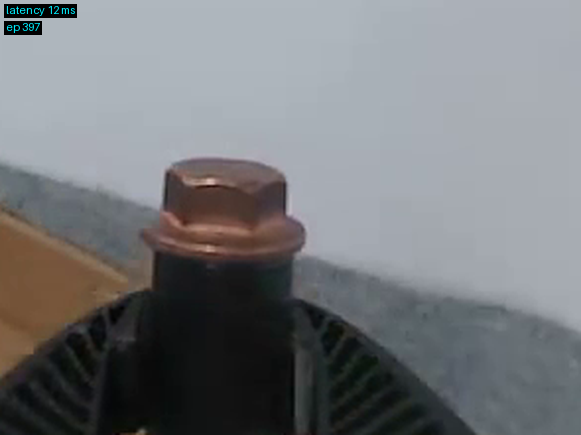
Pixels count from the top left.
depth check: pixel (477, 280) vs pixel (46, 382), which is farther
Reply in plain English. Pixel (477, 280) is further.
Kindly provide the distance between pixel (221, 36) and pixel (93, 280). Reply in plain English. approx 10.3 centimeters
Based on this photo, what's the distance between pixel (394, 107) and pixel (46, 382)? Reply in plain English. About 25.5 centimeters.
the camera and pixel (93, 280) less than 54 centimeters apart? Yes.
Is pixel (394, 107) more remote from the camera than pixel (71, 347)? Yes.
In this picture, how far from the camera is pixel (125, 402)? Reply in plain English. That's 11.5 centimeters.
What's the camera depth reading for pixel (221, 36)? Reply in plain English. Roughly 32.9 centimeters.
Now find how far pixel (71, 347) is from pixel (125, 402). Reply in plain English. Around 1.0 centimeters.
